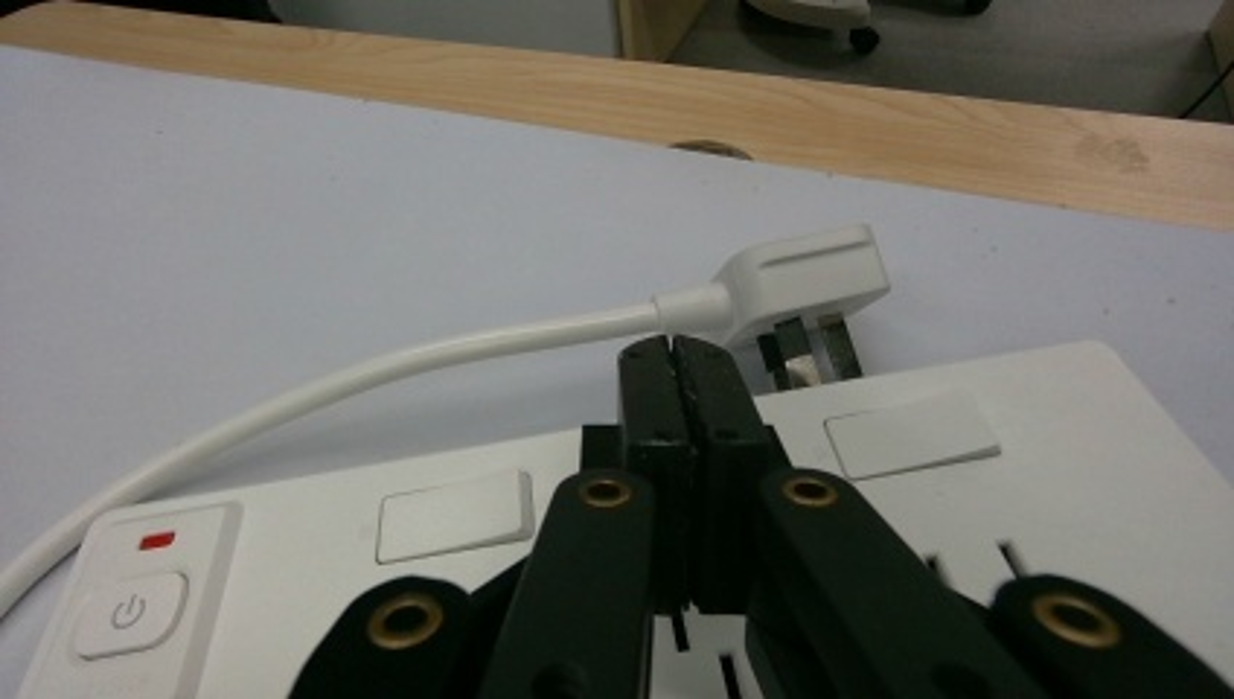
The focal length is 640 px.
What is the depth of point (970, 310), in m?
0.170
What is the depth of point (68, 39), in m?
0.423
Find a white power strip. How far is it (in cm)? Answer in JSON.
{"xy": [1063, 473], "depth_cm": 11.3}
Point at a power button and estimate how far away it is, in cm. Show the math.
Pixel: (129, 615)
Opposite edges: (81, 625), (181, 606)
Apparent size = √((181 - 81)² + (625 - 606)²) = 102 px
Real size ≈ 1.8 cm
Distance from the camera = focal length × real size / apparent size = 640 × 1.8 / 102 = 11.3 cm
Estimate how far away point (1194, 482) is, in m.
0.110
